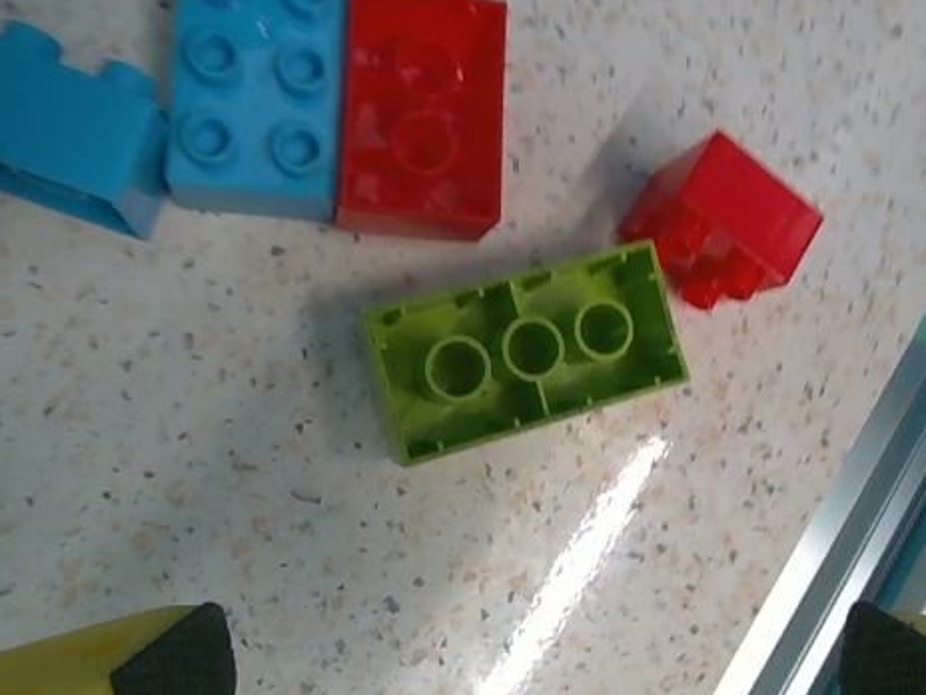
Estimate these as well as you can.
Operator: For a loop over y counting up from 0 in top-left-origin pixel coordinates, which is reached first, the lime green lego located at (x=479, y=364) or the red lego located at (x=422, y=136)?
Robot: the red lego
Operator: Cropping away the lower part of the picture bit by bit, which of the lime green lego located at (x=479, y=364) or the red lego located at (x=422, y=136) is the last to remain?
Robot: the red lego
